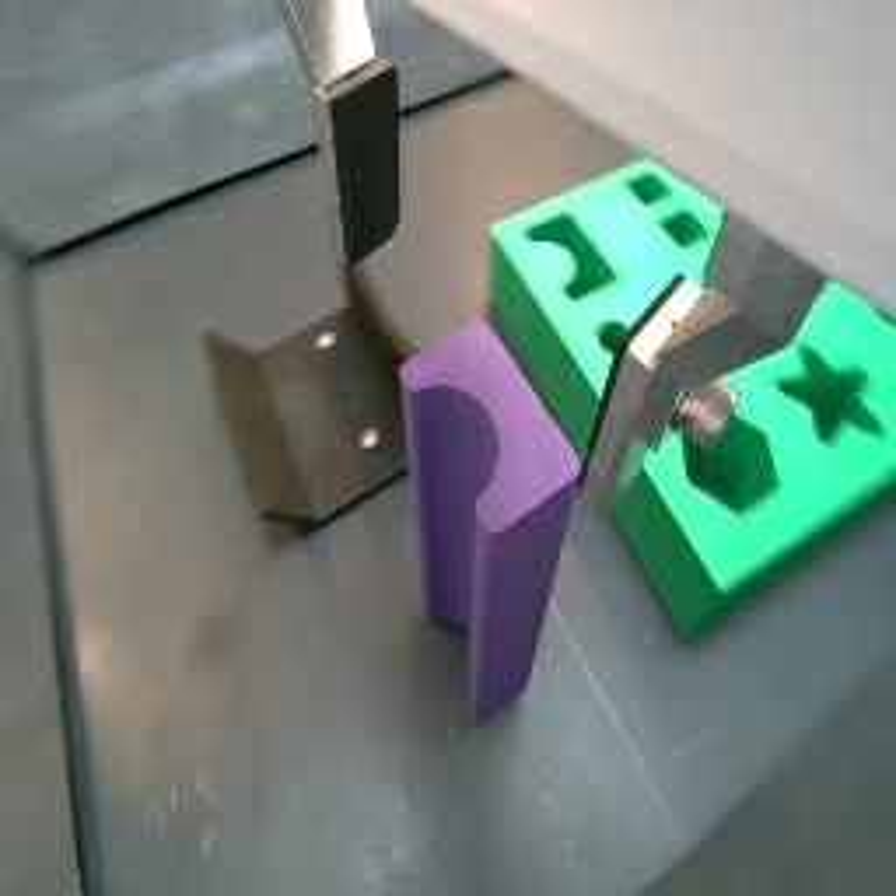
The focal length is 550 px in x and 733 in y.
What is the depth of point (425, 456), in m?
0.21
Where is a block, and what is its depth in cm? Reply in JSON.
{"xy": [477, 428], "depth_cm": 19.0}
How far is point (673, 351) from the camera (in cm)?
10.2
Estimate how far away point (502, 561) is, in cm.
17.3
